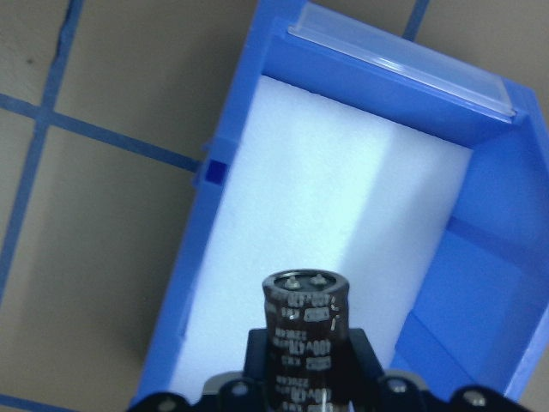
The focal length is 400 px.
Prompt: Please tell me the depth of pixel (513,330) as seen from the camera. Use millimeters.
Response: approx. 252 mm

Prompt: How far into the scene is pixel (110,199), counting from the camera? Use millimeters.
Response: approx. 306 mm

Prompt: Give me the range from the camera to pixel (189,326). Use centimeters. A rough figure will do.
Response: approx. 33 cm

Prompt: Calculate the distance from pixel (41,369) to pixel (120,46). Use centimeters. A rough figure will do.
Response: approx. 27 cm

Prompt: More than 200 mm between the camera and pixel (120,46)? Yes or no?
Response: yes

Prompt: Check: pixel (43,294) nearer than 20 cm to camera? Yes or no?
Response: no

